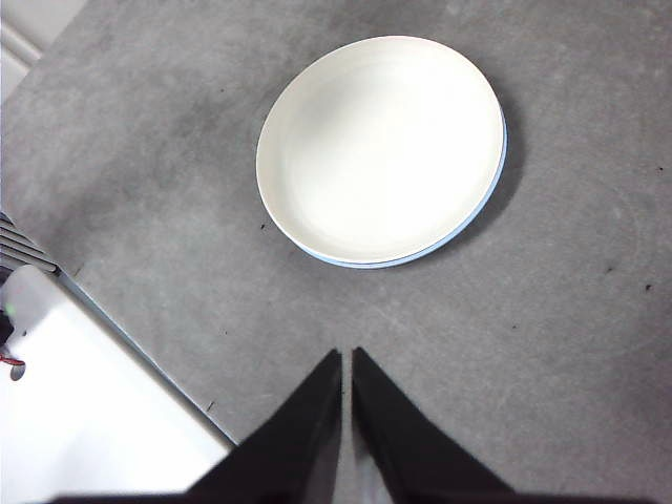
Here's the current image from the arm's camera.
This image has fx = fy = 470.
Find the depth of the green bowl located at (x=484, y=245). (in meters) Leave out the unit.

not in frame

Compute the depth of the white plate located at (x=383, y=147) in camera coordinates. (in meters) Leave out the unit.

0.407

